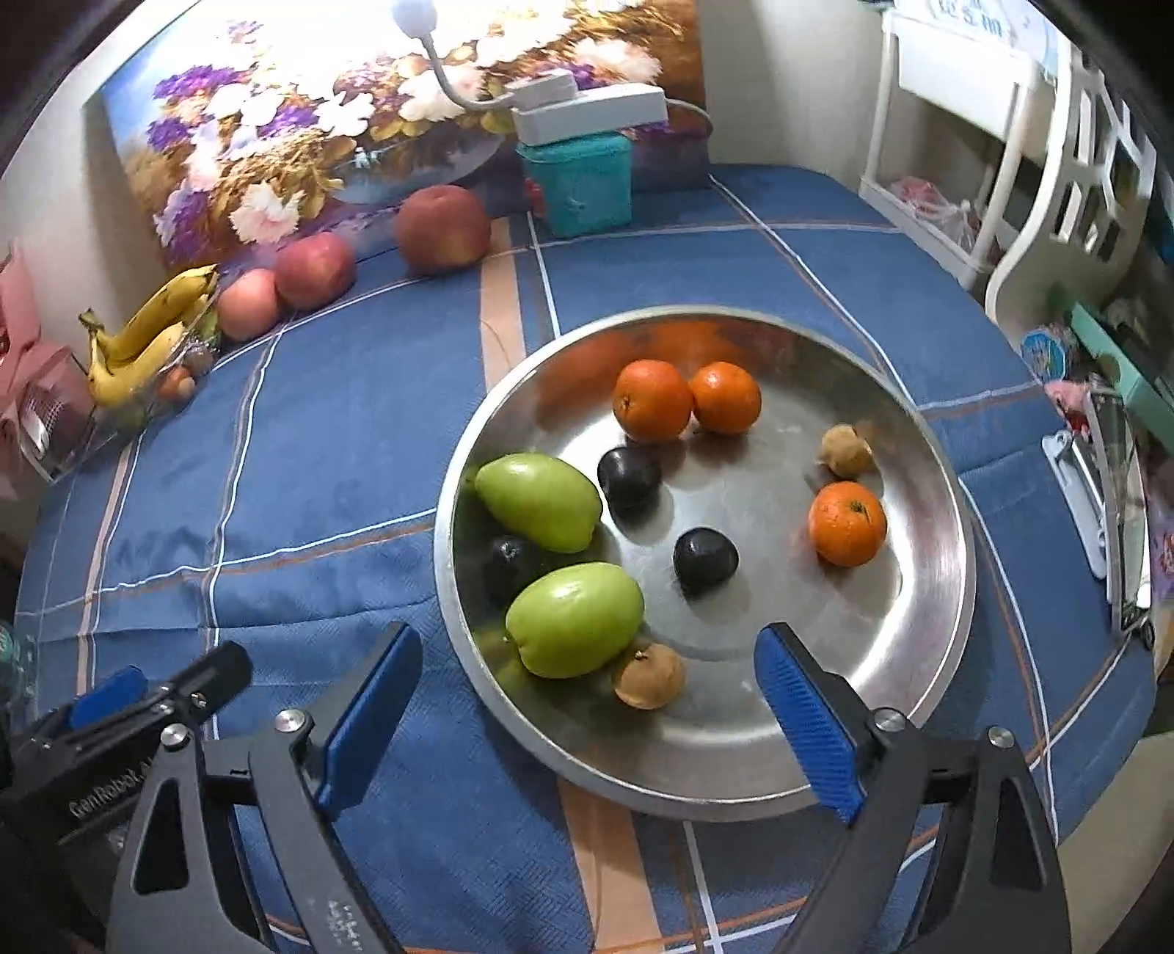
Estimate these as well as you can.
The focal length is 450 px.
From the lens, the dark fruit at [703, 555] is about 17.2 cm away.
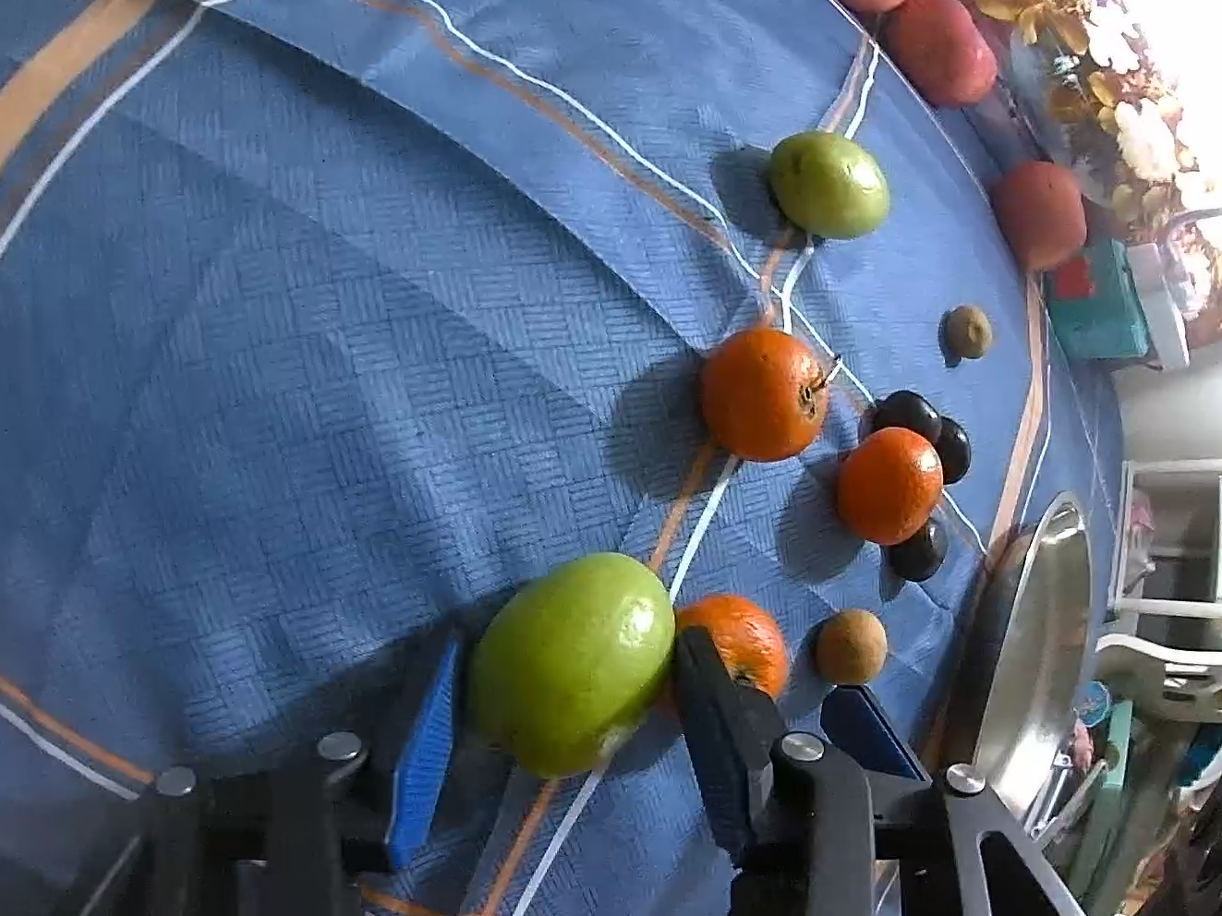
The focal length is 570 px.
From the lens, the green fruit at [571, 662] is about 10.4 cm away.
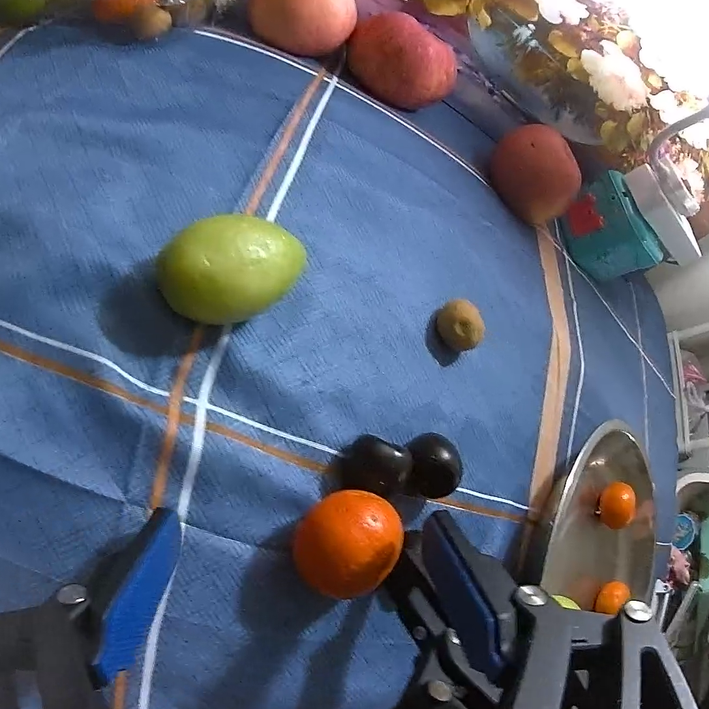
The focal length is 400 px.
From the lens, the teal box is about 24.5 cm away.
